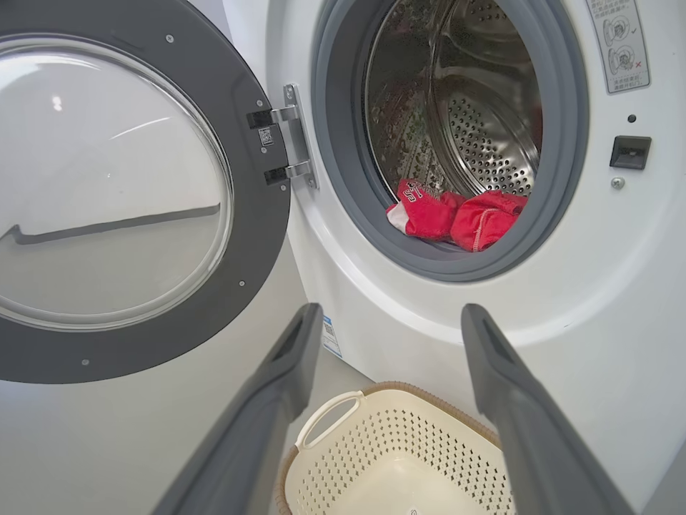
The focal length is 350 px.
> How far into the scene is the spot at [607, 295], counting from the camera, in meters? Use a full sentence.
Measured from the camera, the spot at [607, 295] is 0.253 m away.
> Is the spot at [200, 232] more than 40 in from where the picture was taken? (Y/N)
N.
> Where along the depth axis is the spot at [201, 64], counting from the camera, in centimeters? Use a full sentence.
The z-distance from the camera to the spot at [201, 64] is 40.7 cm.
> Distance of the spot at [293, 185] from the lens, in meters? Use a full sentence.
Relative to the camera, the spot at [293, 185] sits at a depth of 0.534 m.
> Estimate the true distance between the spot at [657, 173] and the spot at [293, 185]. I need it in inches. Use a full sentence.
The distance separating the spot at [657, 173] and the spot at [293, 185] is roughly 17.1 in.
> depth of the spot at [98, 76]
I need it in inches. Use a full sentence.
The camera sees the spot at [98, 76] at a depth of 14.7 in.
